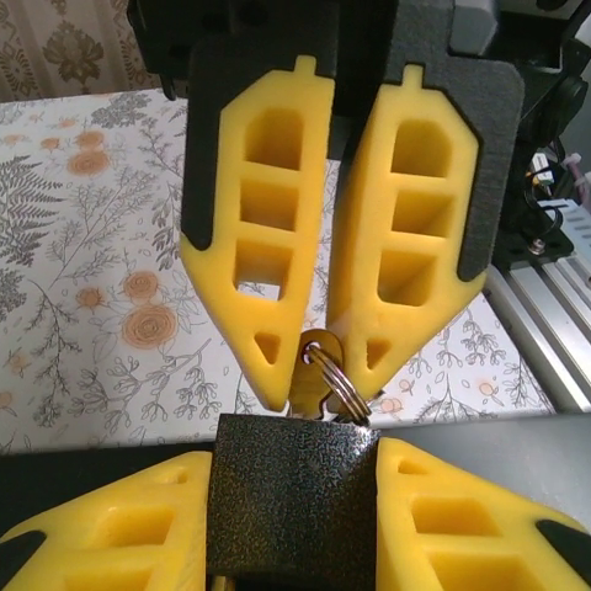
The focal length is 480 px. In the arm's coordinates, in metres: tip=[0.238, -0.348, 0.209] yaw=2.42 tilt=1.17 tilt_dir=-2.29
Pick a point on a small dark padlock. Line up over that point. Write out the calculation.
Small dark padlock: pixel (293, 505)
Spot straight below the gripper: (287, 471)
Error right in the image ≈ 0.001 m
Error up in the image ≈ -0.009 m
Image right, in the arm's axes = (cos(yaw), sin(yaw)) = (cos(2.42), sin(2.42)) = (-0.751, 0.661)
Image up, in the arm's axes = (-sin(yaw), cos(yaw)) = (-0.661, -0.751)
Move = error right × image right + error up × image up = 0.001 × (-0.751, 0.661) + (-0.009) × (-0.661, -0.751) = (0.005, 0.007) m
New position = tip + move = (0.238, -0.348) + (0.005, 0.007) = (0.243, -0.341) m
Distance to move = √(0.005² + 0.007²) = 0.009 m
Lined up before moving (within 0.02 m)? 0.009 < 0.02, so yes
